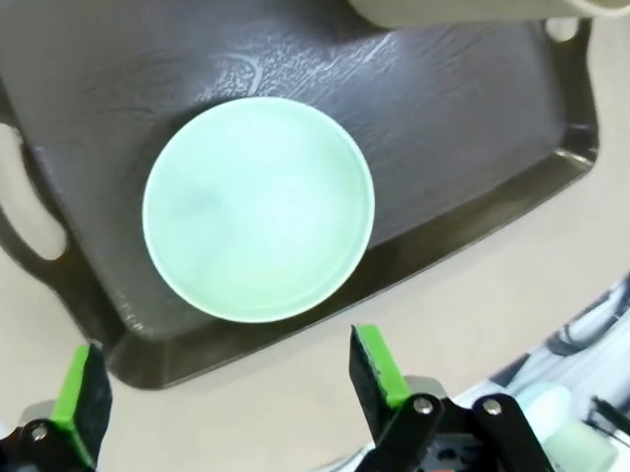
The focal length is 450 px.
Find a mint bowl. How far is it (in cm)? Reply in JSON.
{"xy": [259, 207], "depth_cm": 26.3}
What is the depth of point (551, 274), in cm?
33.7
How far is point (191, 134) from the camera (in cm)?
20.7
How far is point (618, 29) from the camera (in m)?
0.30
